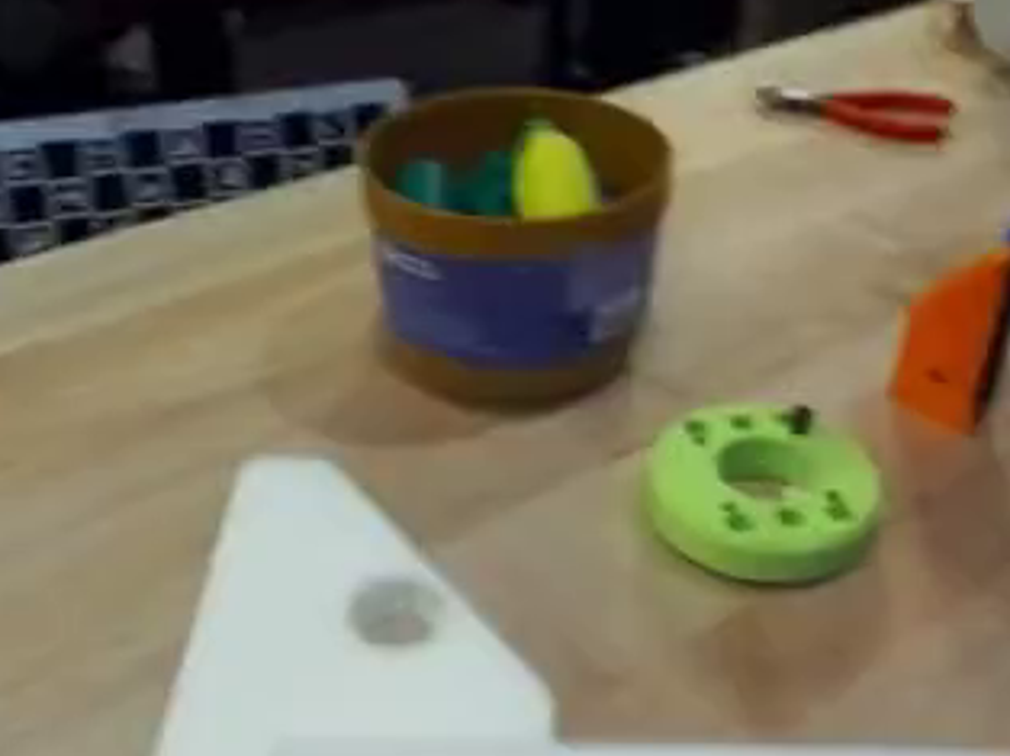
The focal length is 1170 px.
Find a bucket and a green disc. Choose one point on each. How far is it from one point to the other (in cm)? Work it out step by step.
Bucket: pixel (519, 297), depth: about 47.1 cm
Green disc: pixel (760, 484), depth: about 46.5 cm
Difference in the image plane: about 12.1 cm
Depth difference = 47.1 - 46.5 = 0.6 cm
Total distance = sqrt(difference in the image plane^2 + depth difference^2) = sqrt(12.1^2 + 0.6^2) = 12.1 cm
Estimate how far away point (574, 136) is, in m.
0.56
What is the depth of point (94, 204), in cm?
159.0
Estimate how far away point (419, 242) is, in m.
0.47
